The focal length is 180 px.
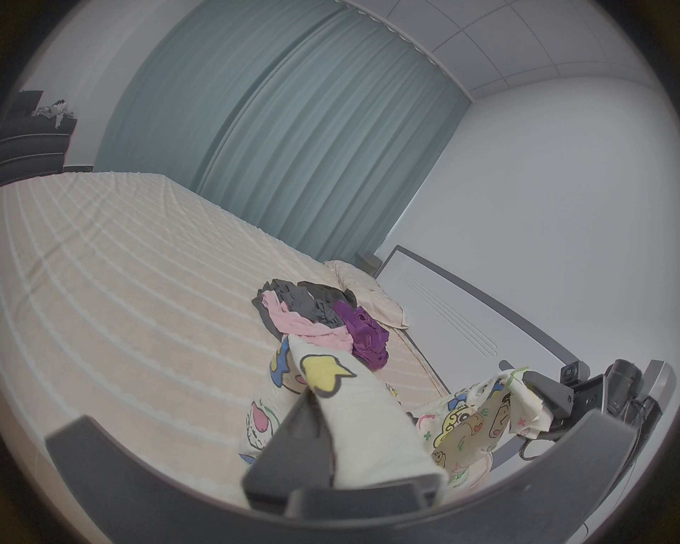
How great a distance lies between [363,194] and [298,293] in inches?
53.85

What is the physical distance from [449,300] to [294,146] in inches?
63.41

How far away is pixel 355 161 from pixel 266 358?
1.652 meters

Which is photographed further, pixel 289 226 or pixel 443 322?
pixel 289 226

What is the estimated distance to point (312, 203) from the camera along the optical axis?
1.556m

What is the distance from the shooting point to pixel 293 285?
65.1 cm

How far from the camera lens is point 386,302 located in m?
1.059

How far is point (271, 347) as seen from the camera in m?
0.422

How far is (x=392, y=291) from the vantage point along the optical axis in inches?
52.16

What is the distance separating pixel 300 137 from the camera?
1318 millimetres

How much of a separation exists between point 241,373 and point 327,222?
1.499 meters

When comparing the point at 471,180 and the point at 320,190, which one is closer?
the point at 471,180

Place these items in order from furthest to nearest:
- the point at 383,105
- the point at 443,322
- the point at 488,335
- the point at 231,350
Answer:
the point at 383,105 → the point at 443,322 → the point at 488,335 → the point at 231,350

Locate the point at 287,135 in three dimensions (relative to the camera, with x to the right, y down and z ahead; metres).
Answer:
(-0.434, -1.142, 1.290)

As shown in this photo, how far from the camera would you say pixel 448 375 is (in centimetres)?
68.4

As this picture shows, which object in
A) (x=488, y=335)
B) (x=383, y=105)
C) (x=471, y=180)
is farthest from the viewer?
(x=383, y=105)

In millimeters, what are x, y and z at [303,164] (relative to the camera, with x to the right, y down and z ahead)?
(-302, -916, 1411)

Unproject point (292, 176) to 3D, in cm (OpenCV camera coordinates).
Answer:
(-39.6, -81.2, 143.2)

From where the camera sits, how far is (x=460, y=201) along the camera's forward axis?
1.120m

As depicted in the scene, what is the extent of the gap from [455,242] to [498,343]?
673 mm

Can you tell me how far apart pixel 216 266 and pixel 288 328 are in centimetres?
34.3

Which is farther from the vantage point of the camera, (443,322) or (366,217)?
(366,217)

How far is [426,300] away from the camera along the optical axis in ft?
3.340
